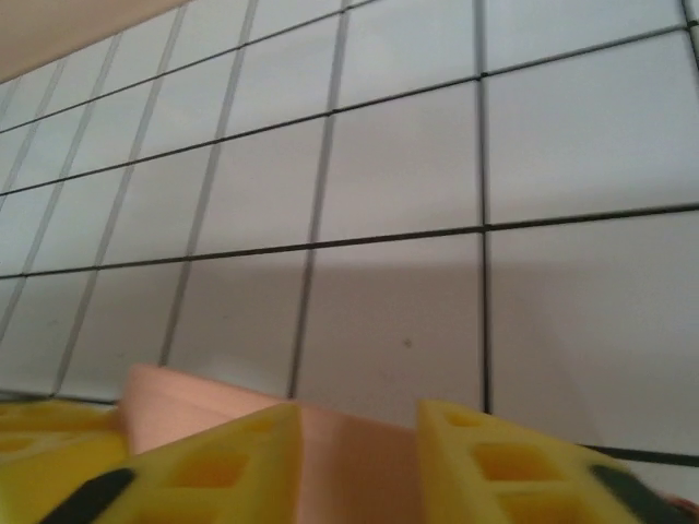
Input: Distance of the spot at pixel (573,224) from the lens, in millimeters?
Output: 200 millimeters.
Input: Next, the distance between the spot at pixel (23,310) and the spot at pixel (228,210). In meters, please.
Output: 0.219 meters.
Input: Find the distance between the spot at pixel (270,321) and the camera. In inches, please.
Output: 9.9 inches.
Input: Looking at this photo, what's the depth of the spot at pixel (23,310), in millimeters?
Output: 366 millimeters.
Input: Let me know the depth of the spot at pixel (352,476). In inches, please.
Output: 3.8 inches.
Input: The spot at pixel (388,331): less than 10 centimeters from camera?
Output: No.
